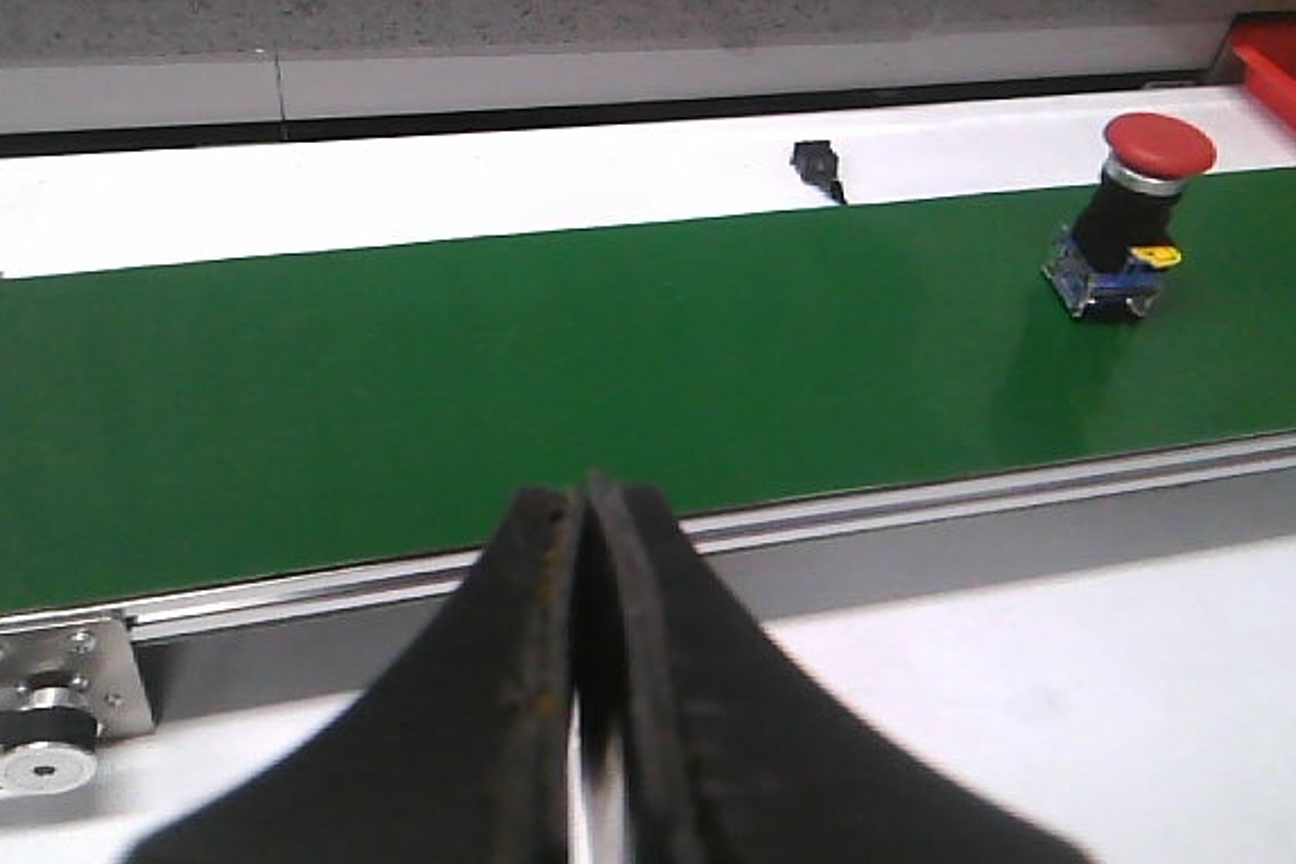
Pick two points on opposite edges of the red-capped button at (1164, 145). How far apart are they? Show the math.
Physical size ≈ 3.5 cm
Edges: (1111, 145), (1213, 145)
Apparent size = 1213 − 1111 = 102 px
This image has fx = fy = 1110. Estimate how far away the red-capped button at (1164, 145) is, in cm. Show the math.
Depth = focal length × physical size ÷ apparent size = 1110 × 3.5 ÷ 102 = 38.1 cm
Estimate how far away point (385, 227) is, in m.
0.565
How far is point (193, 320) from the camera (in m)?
0.408
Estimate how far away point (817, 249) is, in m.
0.463
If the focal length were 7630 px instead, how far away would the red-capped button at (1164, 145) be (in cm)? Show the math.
Depth = focal length × physical size ÷ apparent size = 7630 × 3.5 ÷ 102 = 261.8 cm
